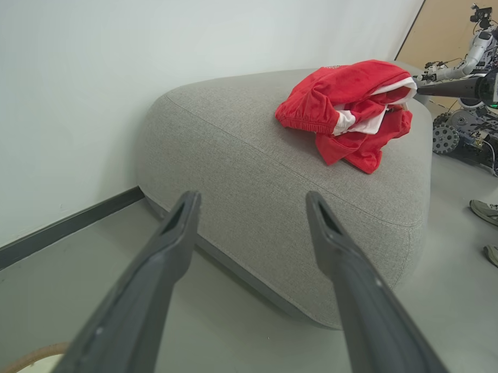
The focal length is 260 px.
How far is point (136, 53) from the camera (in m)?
0.464
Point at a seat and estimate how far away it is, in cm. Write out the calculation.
Location: (255, 146)
Endpoints: (135, 144), (426, 229)
Apparent size = sqrt((426 - 135)^2 + (229 - 144)^2) = 303 px
Actual size ≈ 53.6 cm
Depth = focal length * actual size / apparent size = 260 * 53.6 / 303 = 46.0 cm
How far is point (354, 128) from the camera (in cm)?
37.0
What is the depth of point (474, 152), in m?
1.627
